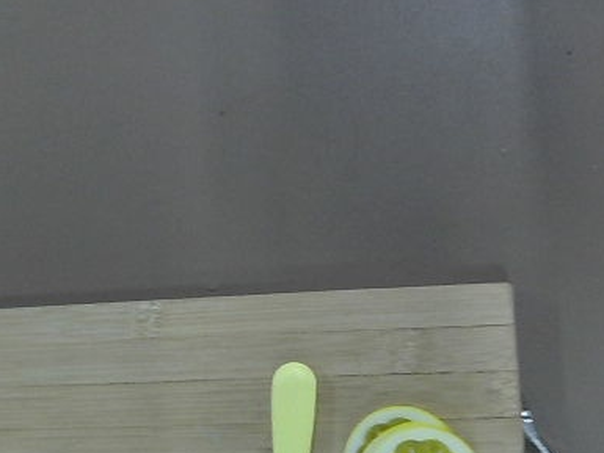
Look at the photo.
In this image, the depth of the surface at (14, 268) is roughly 42.1 centimeters.
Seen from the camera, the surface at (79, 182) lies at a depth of 41.6 centimeters.
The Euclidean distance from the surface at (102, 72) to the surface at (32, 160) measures 6.3 centimeters.
